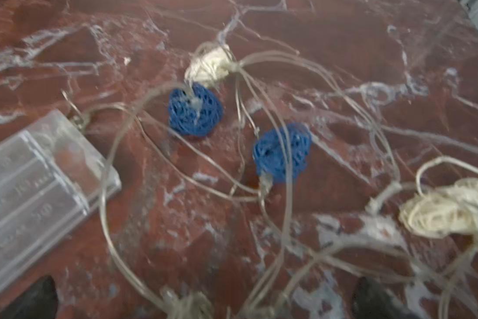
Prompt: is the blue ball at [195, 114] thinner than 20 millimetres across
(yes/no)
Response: no

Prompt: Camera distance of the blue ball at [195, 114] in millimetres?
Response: 169

